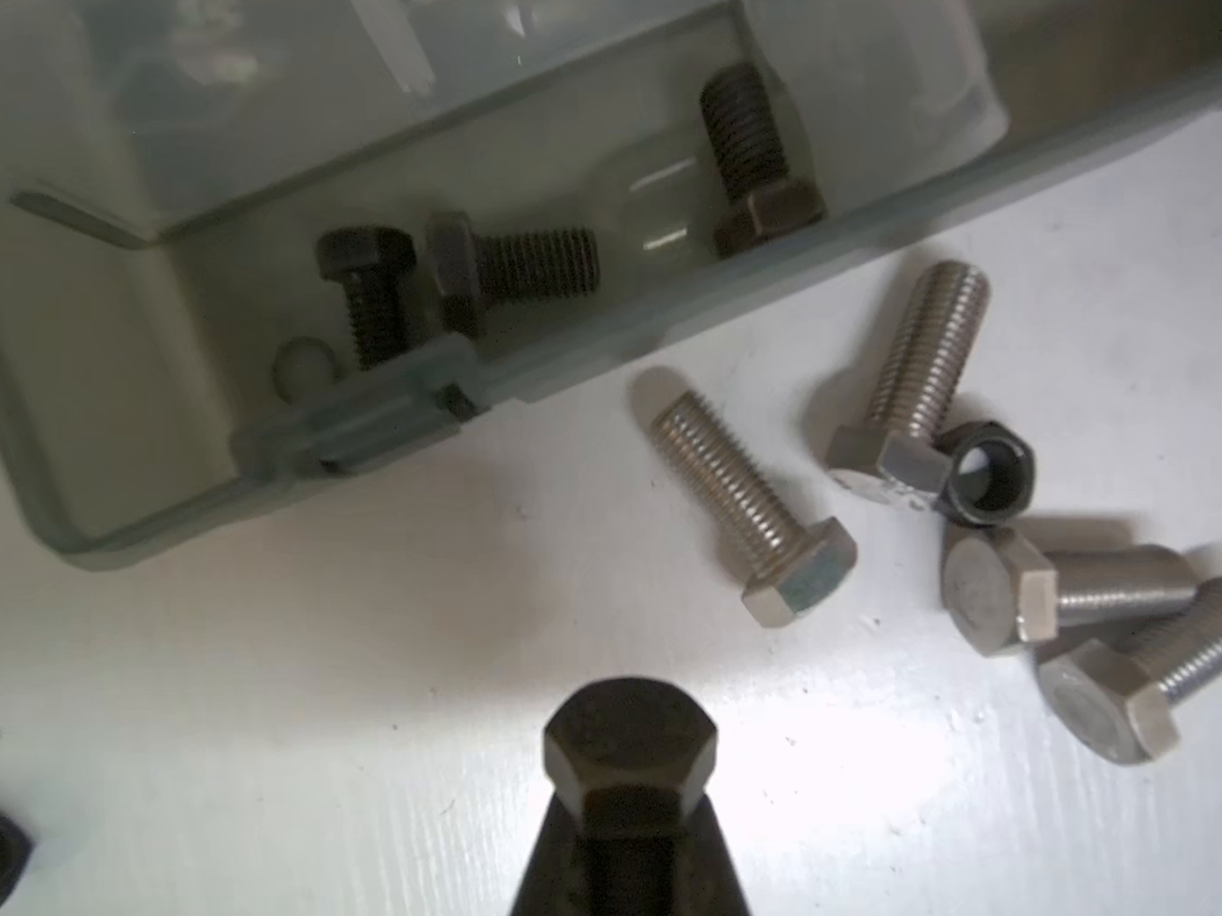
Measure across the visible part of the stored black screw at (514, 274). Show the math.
Real size ~ 3.4 cm
Edges: (432, 274), (599, 274)
Apparent size = 599 - 432 = 167 px
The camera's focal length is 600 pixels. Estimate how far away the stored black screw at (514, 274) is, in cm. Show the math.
Depth = focal length * real size / apparent size = 600 * 3.4 / 167 = 12.2 cm
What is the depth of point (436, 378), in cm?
9.3
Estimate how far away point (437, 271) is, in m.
0.12
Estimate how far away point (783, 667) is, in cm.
14.4
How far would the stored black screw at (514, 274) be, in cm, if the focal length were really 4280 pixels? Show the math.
Depth = focal length * real size / apparent size = 4280 * 3.4 / 167 = 87.1 cm
